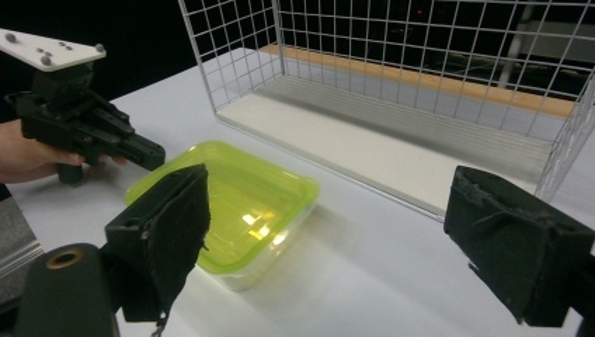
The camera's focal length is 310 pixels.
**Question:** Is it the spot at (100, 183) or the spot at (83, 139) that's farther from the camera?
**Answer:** The spot at (100, 183).

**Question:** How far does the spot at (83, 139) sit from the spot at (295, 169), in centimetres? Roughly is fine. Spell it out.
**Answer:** Twenty-one centimetres.

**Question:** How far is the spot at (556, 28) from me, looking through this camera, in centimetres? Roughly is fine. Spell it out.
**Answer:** Thirty-five centimetres.

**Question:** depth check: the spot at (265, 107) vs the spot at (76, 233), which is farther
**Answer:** The spot at (265, 107).

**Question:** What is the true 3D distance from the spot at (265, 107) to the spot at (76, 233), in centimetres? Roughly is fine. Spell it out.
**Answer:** Twenty-seven centimetres.

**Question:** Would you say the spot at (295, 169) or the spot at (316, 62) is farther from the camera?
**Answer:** The spot at (316, 62).

